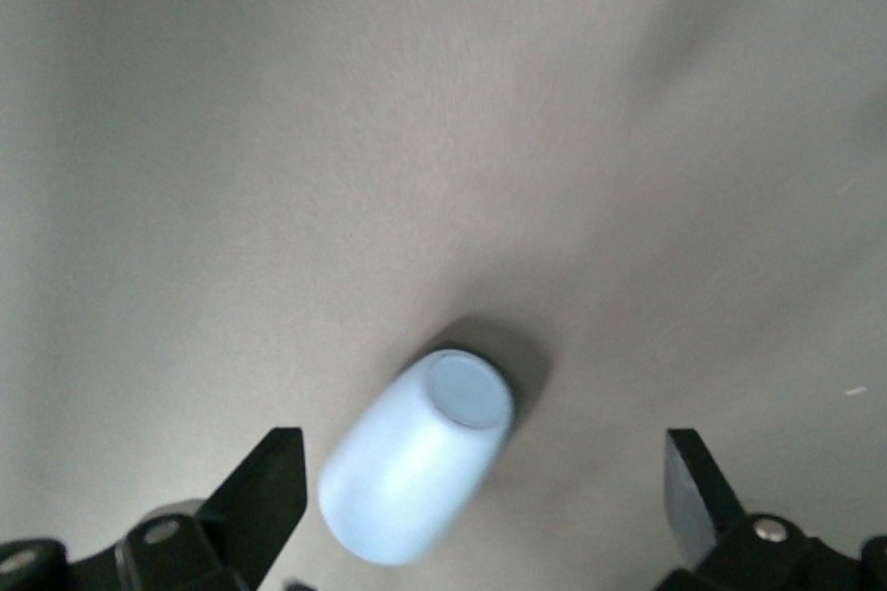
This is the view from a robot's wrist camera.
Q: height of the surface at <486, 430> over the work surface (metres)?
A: Roughly 0.042 m
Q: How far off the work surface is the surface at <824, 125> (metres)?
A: Roughly 0.000 m
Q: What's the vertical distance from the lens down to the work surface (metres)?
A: Roughly 0.233 m
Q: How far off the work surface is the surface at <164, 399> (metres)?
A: Roughly 0.000 m
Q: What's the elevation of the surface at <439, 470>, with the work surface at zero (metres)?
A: Roughly 0.061 m
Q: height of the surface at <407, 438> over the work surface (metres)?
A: Roughly 0.057 m
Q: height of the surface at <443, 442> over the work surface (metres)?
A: Roughly 0.056 m
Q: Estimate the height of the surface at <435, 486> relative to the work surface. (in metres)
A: Roughly 0.064 m
